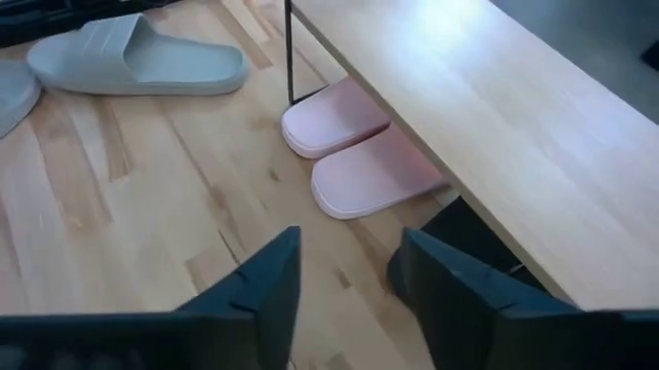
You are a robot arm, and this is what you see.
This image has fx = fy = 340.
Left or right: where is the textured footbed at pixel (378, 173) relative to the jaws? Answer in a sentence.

I'd say right.

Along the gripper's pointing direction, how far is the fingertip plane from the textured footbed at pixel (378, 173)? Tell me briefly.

Approximately 27.5 cm.

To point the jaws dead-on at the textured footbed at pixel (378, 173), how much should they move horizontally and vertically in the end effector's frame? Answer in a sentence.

It's 4.7 cm to the right and 7.0 cm down.

